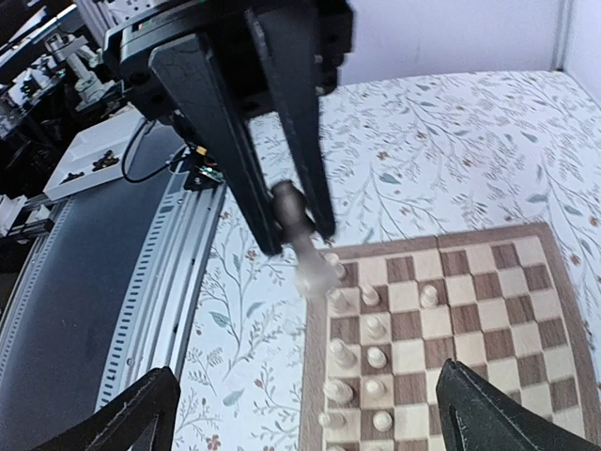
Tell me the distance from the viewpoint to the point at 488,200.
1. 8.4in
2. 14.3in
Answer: 2
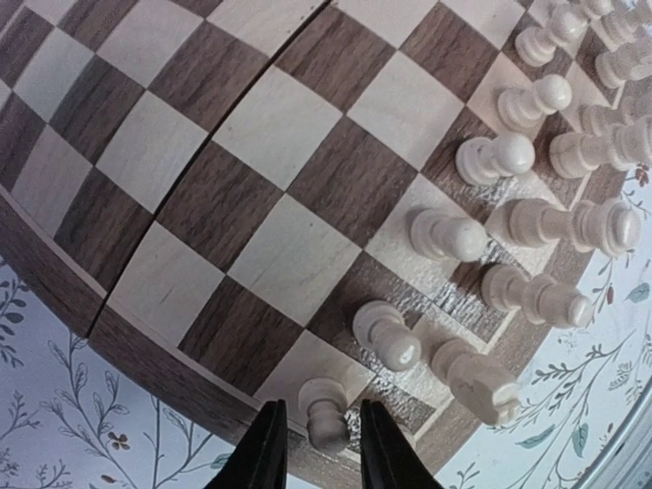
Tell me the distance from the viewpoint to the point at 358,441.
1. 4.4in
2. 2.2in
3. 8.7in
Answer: 1
